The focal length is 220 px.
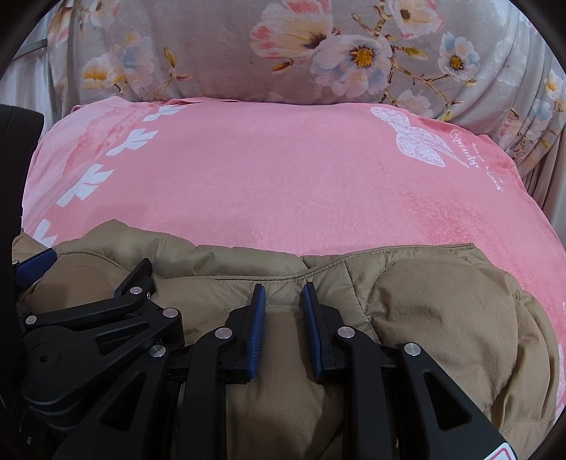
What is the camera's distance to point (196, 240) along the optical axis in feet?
0.602

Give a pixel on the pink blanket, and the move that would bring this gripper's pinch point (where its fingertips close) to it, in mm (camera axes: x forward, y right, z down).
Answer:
(283, 177), offset (122, -2, -107)

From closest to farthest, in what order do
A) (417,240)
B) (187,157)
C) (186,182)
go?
(417,240) → (186,182) → (187,157)

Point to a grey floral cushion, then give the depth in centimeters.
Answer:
(318, 53), 36.6 centimeters

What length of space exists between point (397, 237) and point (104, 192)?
375 mm

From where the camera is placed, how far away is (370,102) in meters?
0.502

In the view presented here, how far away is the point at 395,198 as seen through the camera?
0.233 metres

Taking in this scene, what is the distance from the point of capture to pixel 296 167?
0.265m

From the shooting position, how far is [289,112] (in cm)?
40.5

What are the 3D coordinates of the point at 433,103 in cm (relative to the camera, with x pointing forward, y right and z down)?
(44.4, 44.0, -39.7)

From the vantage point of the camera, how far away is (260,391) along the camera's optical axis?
2.84 inches

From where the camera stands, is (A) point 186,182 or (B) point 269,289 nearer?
(B) point 269,289

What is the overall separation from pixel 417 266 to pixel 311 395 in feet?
0.299

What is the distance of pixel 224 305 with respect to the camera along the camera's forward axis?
0.114m

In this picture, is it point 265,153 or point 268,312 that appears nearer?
point 268,312

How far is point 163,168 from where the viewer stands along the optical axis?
26.9 cm

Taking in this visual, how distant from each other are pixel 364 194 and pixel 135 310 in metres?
0.236

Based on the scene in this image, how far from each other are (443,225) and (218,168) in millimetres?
283

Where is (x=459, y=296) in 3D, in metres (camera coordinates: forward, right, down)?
(0.086, 0.093, 0.031)
